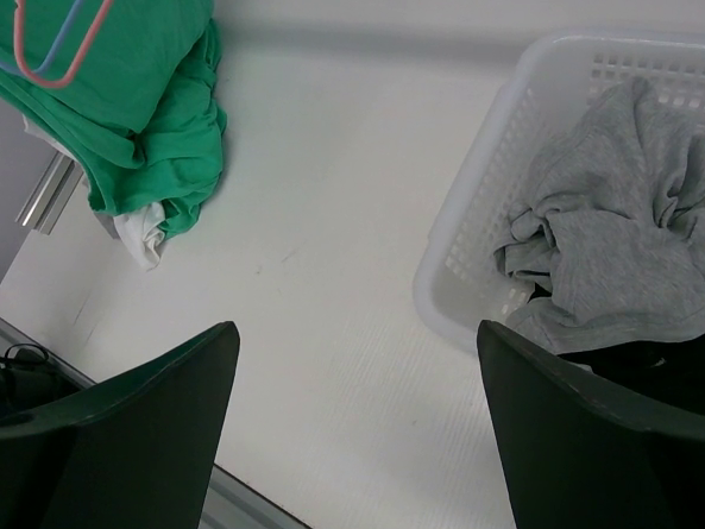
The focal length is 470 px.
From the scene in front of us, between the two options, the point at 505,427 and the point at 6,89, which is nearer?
the point at 505,427

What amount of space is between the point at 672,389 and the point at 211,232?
0.502 m

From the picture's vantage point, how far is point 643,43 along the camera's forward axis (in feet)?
1.109

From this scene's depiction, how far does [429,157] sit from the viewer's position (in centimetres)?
49.9

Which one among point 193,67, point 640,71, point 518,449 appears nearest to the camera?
point 518,449

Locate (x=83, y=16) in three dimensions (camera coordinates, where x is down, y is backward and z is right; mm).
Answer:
(-245, -466, -266)

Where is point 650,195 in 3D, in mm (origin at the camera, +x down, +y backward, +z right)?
(-45, -296, 193)

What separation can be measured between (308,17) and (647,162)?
52.0cm

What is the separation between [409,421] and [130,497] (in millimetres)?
357

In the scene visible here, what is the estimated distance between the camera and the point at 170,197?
58.4 cm

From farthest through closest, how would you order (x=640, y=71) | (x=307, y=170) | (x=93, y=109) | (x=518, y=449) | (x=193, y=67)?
1. (x=193, y=67)
2. (x=307, y=170)
3. (x=93, y=109)
4. (x=640, y=71)
5. (x=518, y=449)

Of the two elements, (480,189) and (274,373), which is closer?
(480,189)

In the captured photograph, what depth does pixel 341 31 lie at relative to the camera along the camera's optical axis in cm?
62.1

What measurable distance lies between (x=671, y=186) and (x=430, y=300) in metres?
0.171

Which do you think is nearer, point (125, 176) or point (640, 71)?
point (640, 71)

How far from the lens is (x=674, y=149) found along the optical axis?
0.980 ft

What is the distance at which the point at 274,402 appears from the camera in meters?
0.472

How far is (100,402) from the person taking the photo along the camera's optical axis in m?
0.083

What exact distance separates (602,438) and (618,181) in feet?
0.932

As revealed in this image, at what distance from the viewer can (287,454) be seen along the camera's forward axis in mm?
447

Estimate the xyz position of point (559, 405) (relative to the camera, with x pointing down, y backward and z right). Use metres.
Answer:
(0.027, -0.088, 0.040)

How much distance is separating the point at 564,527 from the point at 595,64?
38.2 centimetres

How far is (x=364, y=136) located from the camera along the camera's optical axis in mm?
544
